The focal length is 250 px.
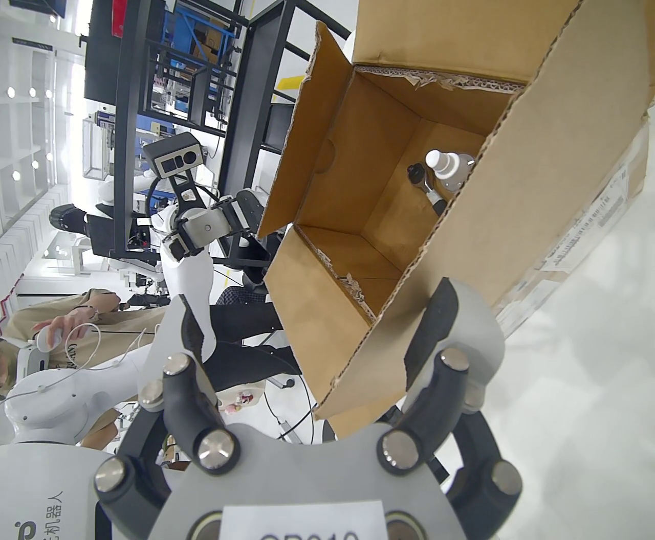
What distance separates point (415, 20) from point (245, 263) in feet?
2.69

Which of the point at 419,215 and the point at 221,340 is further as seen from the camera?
the point at 221,340

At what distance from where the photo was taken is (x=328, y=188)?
0.41 meters

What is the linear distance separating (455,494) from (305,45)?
257.9cm

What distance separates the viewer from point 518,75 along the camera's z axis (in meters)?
0.15

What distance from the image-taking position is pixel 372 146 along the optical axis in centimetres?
39.1

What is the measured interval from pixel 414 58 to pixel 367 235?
30.2cm

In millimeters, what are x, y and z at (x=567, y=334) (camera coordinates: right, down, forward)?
(269, 68, 254)

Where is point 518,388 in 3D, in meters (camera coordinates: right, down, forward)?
(0.240, 0.142, 0.291)

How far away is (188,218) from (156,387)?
0.32 m

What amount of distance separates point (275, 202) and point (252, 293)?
1.33 meters

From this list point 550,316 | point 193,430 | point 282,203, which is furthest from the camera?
point 282,203

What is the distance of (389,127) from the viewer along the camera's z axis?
38.0 centimetres

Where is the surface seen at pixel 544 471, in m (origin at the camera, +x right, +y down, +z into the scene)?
(0.257, 0.229, 0.260)

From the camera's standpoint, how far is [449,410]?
63 mm

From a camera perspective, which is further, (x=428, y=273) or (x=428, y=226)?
(x=428, y=226)

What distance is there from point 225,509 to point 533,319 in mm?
357

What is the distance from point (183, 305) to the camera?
10.4 cm

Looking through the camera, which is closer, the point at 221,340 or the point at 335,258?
the point at 335,258

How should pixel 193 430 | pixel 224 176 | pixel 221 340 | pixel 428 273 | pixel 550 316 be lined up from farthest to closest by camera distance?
1. pixel 224 176
2. pixel 221 340
3. pixel 550 316
4. pixel 428 273
5. pixel 193 430

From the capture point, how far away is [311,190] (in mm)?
399

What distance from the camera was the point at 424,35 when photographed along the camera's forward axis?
0.20 meters

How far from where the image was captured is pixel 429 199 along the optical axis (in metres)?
0.38
